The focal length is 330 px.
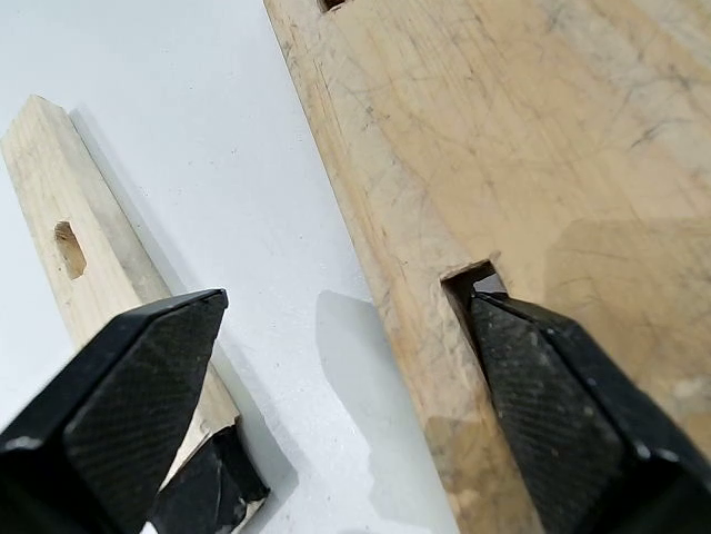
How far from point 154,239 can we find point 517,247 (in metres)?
0.150

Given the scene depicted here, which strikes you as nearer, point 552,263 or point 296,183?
point 552,263

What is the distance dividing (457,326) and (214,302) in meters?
0.067

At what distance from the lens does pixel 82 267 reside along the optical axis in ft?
0.487

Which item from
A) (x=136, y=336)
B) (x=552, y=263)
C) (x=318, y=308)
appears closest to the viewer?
(x=136, y=336)

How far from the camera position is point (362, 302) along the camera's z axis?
0.400 ft

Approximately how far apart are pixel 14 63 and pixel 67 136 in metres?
0.127

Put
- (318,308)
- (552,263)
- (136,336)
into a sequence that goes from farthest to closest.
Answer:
(318,308) > (552,263) > (136,336)

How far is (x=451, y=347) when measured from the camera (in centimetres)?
9.0

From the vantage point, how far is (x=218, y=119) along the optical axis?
0.517 feet

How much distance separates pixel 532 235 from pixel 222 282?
0.115m

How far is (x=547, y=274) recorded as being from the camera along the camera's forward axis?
86 mm

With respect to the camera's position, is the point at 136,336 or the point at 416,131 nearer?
the point at 136,336

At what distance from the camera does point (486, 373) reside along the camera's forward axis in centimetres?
8.7

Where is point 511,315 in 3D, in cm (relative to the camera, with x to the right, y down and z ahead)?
(3.6, 0.7, 7.7)

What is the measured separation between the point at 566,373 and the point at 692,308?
0.046 metres

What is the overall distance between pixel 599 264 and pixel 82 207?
192 mm

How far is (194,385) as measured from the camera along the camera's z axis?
8.4 cm

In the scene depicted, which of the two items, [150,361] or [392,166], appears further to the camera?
[392,166]

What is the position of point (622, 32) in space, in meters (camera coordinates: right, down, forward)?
(0.078, -0.074, 0.097)

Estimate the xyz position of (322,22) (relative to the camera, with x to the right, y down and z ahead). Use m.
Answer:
(-0.011, -0.093, 0.120)

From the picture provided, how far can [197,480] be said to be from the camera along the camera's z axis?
112 millimetres

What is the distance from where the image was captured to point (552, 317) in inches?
2.85
